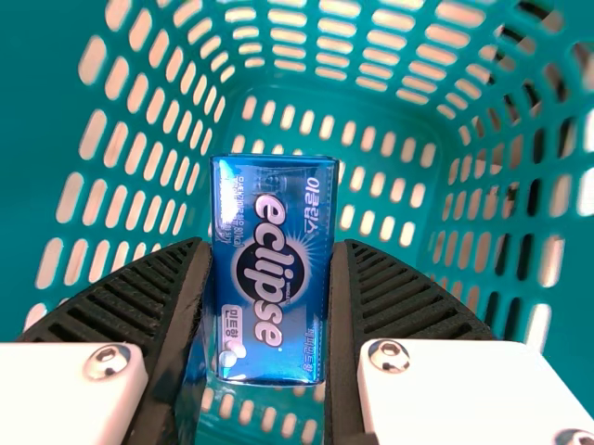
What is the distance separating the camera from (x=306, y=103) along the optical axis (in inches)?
12.67

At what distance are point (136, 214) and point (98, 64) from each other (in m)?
0.096

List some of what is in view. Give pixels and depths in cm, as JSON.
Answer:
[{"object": "blue box", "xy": [273, 268], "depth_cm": 11.2}]

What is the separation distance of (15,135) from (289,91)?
0.726 feet

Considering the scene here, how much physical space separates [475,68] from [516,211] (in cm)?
9.7

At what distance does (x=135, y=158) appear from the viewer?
218 mm

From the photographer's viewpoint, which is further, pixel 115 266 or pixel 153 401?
pixel 115 266

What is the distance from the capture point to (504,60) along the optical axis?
0.211 metres

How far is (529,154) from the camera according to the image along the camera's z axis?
0.655 ft

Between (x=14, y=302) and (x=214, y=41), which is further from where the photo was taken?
(x=214, y=41)

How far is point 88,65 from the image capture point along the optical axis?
0.167 m

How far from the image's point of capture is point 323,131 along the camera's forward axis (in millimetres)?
321

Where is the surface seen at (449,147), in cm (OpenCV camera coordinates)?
(12.7, -5.7, 29.9)

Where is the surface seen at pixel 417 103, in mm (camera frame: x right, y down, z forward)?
(97, -92, 292)

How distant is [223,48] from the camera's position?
265 millimetres

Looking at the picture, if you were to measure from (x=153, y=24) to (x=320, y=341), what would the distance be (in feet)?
0.627

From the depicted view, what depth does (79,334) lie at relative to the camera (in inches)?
3.01

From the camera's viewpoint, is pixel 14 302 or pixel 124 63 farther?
pixel 124 63
